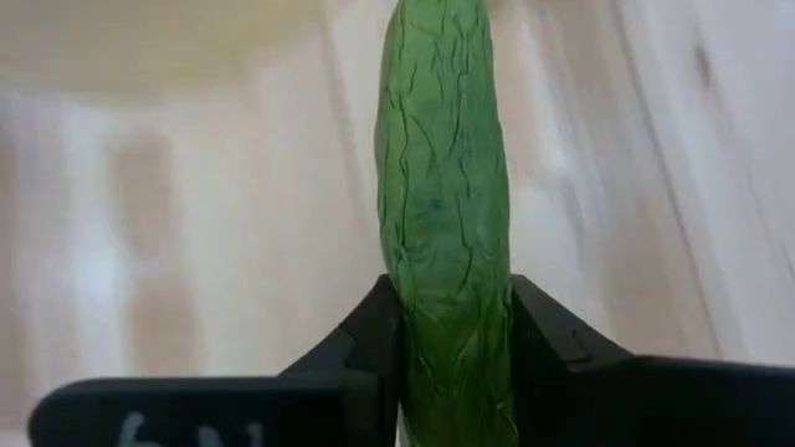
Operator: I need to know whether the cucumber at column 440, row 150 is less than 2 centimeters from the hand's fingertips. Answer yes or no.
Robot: no
